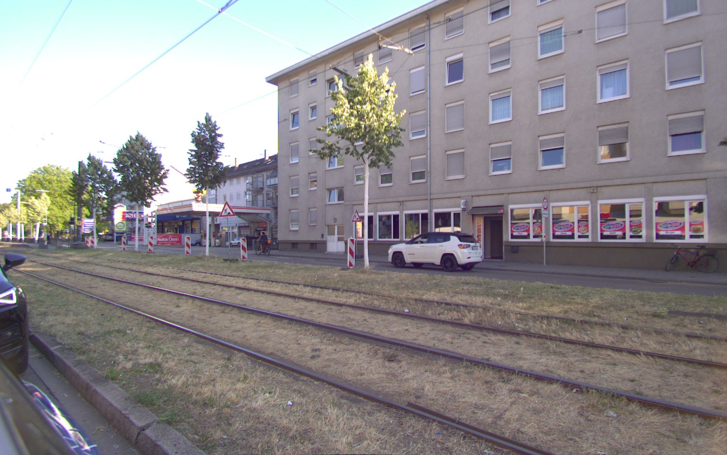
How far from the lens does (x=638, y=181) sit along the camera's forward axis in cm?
1616

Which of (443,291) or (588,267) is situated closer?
(443,291)

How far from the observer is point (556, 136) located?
1839cm

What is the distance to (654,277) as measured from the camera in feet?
44.2

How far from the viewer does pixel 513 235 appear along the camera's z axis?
66.4 feet

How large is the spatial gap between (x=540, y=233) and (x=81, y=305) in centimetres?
1852

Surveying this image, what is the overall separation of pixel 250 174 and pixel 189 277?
5100cm

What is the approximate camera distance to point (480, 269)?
16.0m

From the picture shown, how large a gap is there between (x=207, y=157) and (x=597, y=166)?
19098 millimetres

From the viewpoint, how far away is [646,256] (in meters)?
16.1

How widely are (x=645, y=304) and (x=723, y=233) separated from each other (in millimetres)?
11566

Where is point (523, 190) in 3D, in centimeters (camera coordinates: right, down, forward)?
(844, -179, 1923)

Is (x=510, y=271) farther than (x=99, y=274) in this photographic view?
Yes

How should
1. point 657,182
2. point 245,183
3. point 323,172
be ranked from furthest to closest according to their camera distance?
point 245,183 → point 323,172 → point 657,182

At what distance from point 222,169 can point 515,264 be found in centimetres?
1580

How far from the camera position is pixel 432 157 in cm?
2271

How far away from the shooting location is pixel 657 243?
621 inches

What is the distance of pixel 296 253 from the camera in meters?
30.7

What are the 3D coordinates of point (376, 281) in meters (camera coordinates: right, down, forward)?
(0.52, 1.56, 10.91)

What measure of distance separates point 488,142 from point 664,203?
9004 mm

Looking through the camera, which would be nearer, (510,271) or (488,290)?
(488,290)

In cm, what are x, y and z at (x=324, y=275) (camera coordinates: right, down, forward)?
(-112, 162, 1283)

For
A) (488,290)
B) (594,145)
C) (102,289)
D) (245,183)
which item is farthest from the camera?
(245,183)
